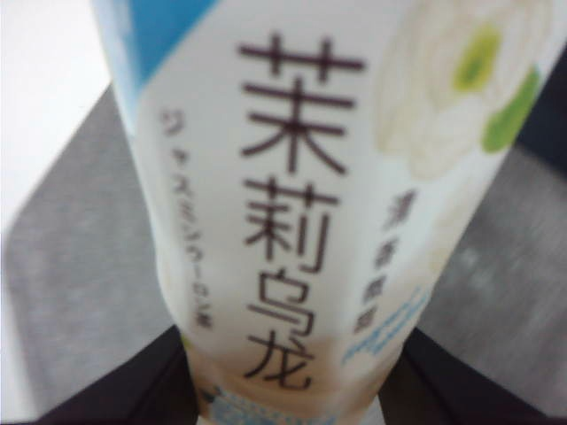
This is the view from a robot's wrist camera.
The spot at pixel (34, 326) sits 36 centimetres from the camera.
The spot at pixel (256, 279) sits 6 centimetres from the camera.
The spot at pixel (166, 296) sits 8 centimetres from the camera.
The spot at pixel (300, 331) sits 7 centimetres from the camera.
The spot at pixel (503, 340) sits 24 centimetres from the camera.
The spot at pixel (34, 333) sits 36 centimetres from the camera.
